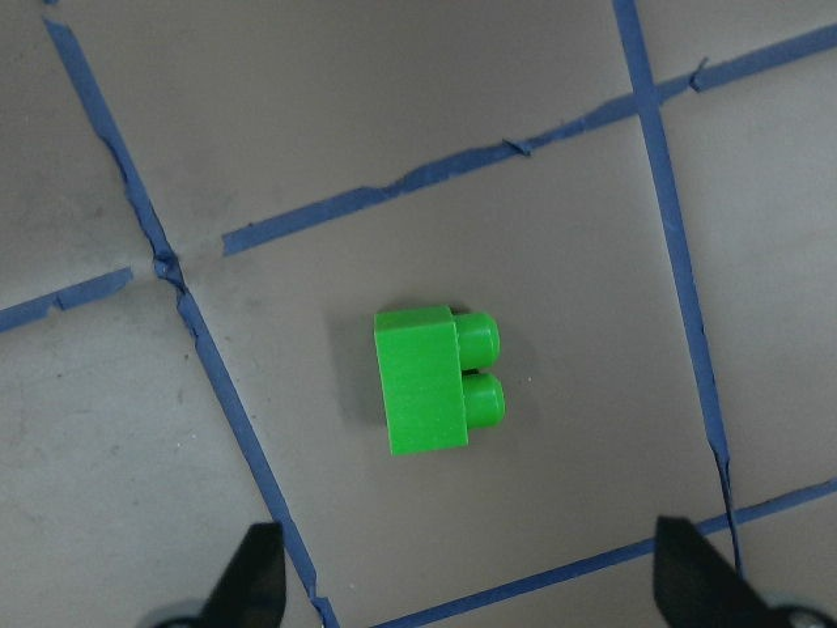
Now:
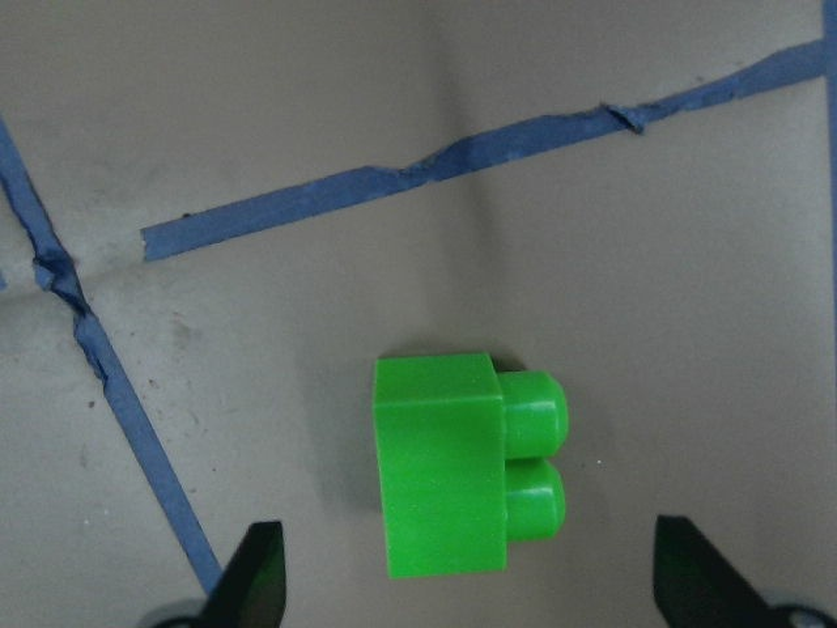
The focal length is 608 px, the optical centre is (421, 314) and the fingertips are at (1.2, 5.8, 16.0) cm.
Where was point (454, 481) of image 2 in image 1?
[429, 382]
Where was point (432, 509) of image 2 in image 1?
[416, 402]
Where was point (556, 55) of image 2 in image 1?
[473, 112]
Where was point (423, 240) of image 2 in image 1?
[400, 231]
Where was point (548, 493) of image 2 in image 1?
[492, 394]
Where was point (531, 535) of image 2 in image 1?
[483, 424]
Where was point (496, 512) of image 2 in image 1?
[458, 402]
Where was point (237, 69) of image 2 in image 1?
[279, 131]
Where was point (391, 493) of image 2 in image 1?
[389, 392]
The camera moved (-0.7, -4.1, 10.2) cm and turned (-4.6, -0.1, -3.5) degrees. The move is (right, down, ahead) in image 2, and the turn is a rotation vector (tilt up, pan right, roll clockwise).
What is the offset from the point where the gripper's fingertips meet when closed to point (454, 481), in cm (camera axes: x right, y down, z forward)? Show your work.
In image 1: (429, 382)
Lens distortion: small
With the camera's turn undone = (429, 382) rotated by (4.6, 0.1, 3.5) degrees = (427, 333)
Disparity in y = 333 - 481 = -148 px
Pixels from centre = 333 - 314 = 19 px
Depth = (focal length * move down - pixels from centre * move ahead) / disparity = (608 * (-4.1) - 19 * 10.2) / (-148) = (-2492.8 - 193.8) / (-148) = -2686.6 / (-148) = 18.2 cm
Right of the camera = (x - centre x) * depth / focal length = (454 - 421) * 18.2 / 608 = 1.0 cm
Down from the camera = (y - centre y) * depth / focal length = (481 - 314) * 18.2 / 608 = 5.0 cm
Offset = (right, down, depth) - fingertips = (1.0, 5.0, 18.2) - (1.2, 5.8, 16.0) = (-0.2, -0.8, 2.2) cm
Would the fingertips close on that exact spot? no
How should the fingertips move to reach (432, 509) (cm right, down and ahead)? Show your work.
In image 1: (416, 402)
Lens distortion: small
With the camera's turn undone = (416, 402) rotated by (4.6, 0.1, 3.5) degrees = (413, 352)
Disparity in y = 352 - 509 = -157 px
Pixels from centre = 352 - 314 = 38 px
Depth = (focal length * move down - pixels from centre * move ahead) / disparity = (608 * (-4.1) - 38 * 10.2) / (-157) = (-2492.8 - 387.6) / (-157) = -2880.4 / (-157) = 18.3 cm
Right of the camera = (x - centre x) * depth / focal length = (432 - 421) * 18.3 / 608 = 0.3 cm
Down from the camera = (y - centre y) * depth / focal length = (509 - 314) * 18.3 / 608 = 5.9 cm
Offset = (right, down, depth) - fingertips = (0.3, 5.9, 18.3) - (1.2, 5.8, 16.0) = (-0.9, 0.1, 2.3) cm
Would the fingertips close on that exact spot? no
